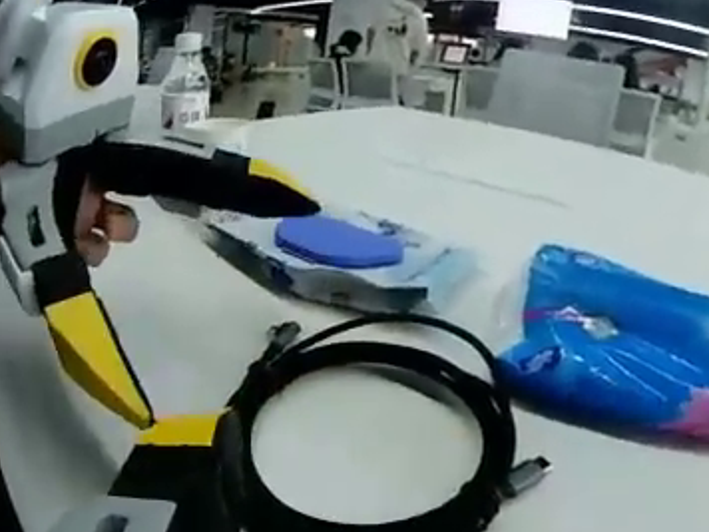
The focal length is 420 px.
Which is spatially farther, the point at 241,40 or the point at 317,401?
the point at 241,40

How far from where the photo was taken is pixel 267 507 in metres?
0.136

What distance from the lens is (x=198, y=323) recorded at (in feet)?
0.830

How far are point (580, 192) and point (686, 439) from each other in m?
0.447

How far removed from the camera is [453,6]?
3.302 metres

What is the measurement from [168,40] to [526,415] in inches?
255.03

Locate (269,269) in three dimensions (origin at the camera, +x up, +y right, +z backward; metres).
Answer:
(-0.003, -0.060, -0.295)

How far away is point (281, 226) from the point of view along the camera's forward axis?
13.46 inches

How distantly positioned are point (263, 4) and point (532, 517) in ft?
20.210

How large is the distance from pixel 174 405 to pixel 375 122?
87.7 cm

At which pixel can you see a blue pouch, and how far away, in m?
[632,343], 0.177 m

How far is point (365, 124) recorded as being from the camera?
92.5 cm

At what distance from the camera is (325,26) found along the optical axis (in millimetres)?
5014

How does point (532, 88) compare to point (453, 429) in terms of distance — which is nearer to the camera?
point (453, 429)

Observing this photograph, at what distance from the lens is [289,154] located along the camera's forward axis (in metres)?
0.639

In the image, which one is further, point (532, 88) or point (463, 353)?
point (532, 88)

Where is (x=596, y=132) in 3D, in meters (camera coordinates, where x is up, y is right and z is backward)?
(0.434, 0.764, -1.155)

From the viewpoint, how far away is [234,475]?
9.7cm

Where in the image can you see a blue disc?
(333, 248)
